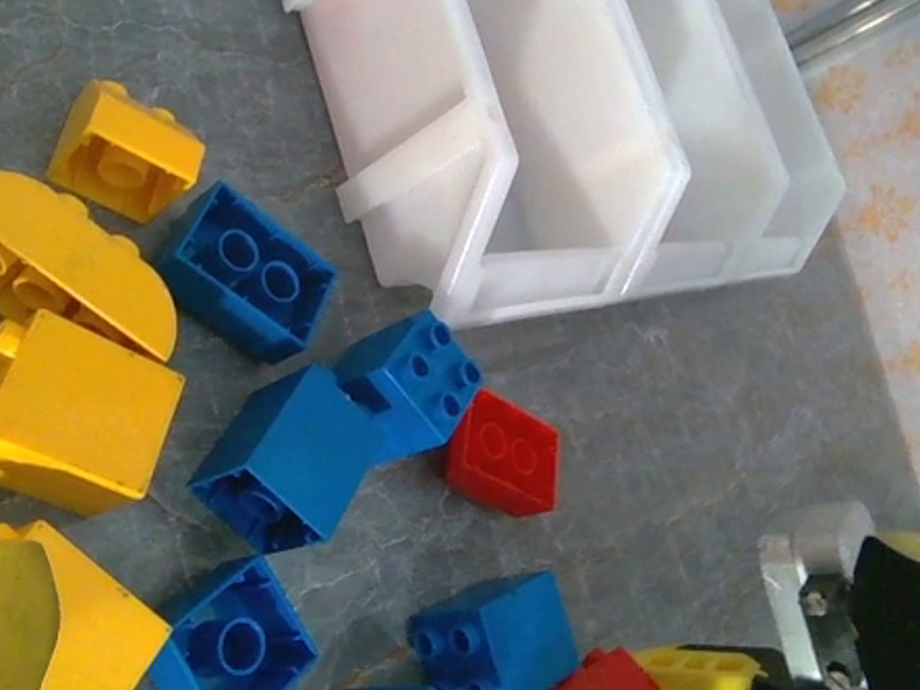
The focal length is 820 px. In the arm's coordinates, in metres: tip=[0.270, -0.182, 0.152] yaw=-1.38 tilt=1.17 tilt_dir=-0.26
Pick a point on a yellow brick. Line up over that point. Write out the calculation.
Yellow brick: pixel (63, 415)
Where the gripper would land: (1, 657)
Gap right in the picture ≈ -0.010 m, ignoring height (the point only appears right of the landing spot because of the viewpoint)
Gap up in the picture ≈ 0.047 m
Picture right, in the arm's axes = (cos(yaw), sin(yaw)) = (cos(-1.38), sin(-1.38)) = (0.190, -0.982)
Picture up, in the arm's axes = (-sin(yaw), cos(yaw)) = (0.982, 0.190)
Move = gap right × picture right + gap up × picture up = -0.010 × (0.190, -0.982) + 0.047 × (0.982, 0.190) = (0.044, 0.019) m
New position = tip + move = (0.270, -0.182) + (0.044, 0.019) = (0.314, -0.163) m
Length of the move = √(0.044² + 0.019²) = 0.048 m
Already lined up (within 0.02 m)? 0.048 ≥ 0.02, so no
